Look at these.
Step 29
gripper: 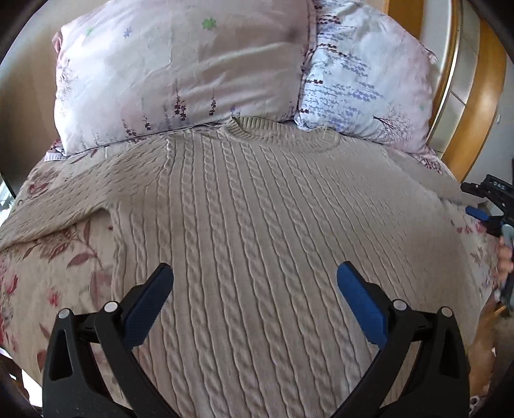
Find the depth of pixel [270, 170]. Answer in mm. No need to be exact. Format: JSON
{"estimate_mm": 258}
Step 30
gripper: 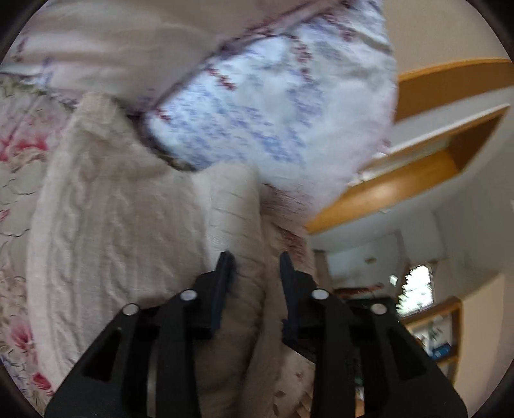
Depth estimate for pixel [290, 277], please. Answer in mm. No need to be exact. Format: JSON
{"estimate_mm": 89}
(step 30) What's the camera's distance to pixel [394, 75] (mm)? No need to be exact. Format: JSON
{"estimate_mm": 216}
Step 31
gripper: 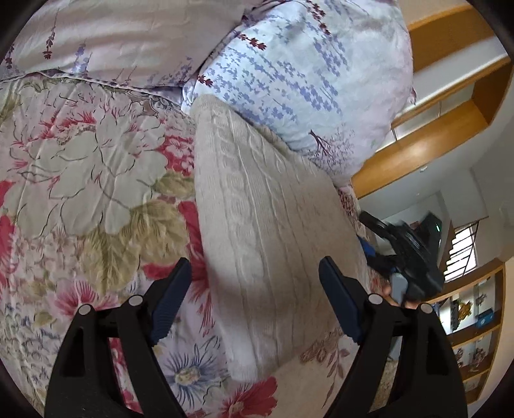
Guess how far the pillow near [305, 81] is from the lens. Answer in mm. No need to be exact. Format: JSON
{"estimate_mm": 188}
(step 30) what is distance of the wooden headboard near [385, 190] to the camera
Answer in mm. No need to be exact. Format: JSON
{"estimate_mm": 1358}
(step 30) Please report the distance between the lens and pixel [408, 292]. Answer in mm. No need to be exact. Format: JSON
{"estimate_mm": 2525}
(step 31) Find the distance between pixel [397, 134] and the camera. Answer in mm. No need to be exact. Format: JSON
{"estimate_mm": 1214}
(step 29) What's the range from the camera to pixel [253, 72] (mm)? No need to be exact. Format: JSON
{"estimate_mm": 274}
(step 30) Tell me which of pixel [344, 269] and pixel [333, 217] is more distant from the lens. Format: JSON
{"estimate": "pixel [344, 269]"}
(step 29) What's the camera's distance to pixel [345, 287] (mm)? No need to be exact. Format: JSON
{"estimate_mm": 96}
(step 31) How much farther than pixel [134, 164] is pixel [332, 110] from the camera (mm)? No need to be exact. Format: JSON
{"estimate_mm": 98}
